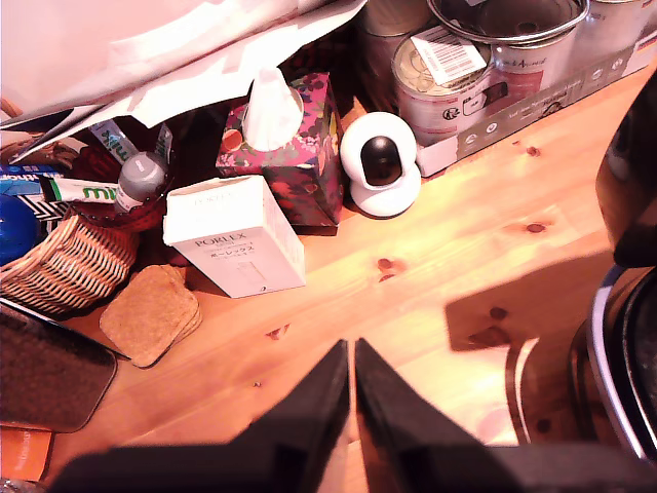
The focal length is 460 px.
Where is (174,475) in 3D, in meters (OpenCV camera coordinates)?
(-0.018, 0.027, 0.054)

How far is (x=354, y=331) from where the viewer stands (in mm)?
481

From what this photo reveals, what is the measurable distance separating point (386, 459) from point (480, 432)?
1.212 feet

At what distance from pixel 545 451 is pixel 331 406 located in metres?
0.046

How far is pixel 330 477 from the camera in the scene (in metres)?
0.095

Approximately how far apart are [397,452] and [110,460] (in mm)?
42

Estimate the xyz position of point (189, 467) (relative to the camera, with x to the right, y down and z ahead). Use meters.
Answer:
(-0.017, 0.026, 0.055)

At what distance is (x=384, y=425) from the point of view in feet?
0.280

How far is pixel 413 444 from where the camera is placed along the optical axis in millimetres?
76

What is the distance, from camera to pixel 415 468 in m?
0.063

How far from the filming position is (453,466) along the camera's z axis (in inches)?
2.11

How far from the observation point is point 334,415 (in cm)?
9.6

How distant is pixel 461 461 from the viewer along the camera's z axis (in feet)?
0.178
